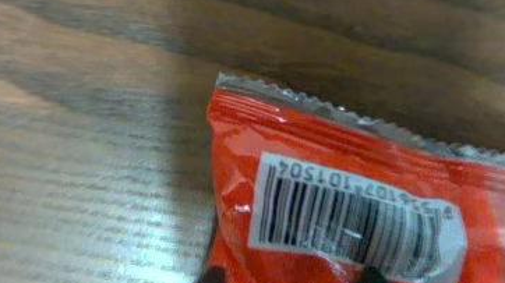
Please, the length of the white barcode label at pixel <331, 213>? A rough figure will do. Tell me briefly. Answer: close to 2 inches
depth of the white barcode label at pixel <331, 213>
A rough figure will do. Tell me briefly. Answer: Depth: 4 inches.
